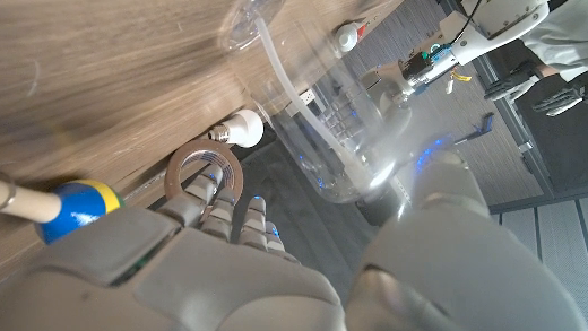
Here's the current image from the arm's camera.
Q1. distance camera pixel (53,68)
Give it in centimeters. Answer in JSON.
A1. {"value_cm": 9.8}

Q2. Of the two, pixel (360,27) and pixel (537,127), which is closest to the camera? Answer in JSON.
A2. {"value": "pixel (360,27)"}

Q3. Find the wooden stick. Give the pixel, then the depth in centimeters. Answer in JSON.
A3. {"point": [78, 199], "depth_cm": 15.9}

